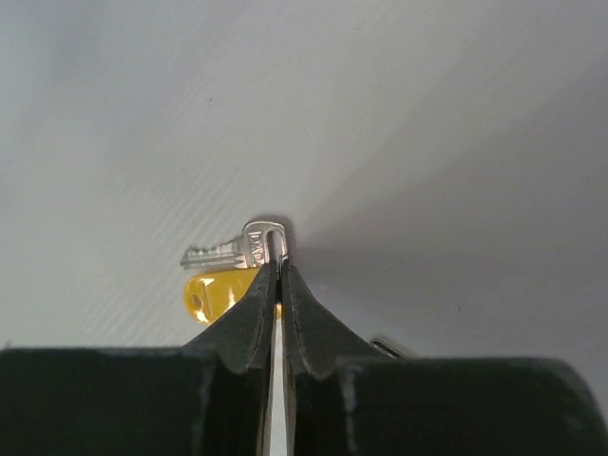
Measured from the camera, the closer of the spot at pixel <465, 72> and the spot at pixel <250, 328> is the spot at pixel <250, 328>.
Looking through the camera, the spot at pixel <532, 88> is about 4.9 inches away.
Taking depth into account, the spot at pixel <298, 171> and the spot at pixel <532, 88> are 3.1 inches apart.
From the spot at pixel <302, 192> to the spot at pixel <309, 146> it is 0.7 inches.
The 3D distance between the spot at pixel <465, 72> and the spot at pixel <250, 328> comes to 4.1 inches.
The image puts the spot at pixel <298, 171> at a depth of 6.1 inches.
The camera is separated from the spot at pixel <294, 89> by 6.1 inches.
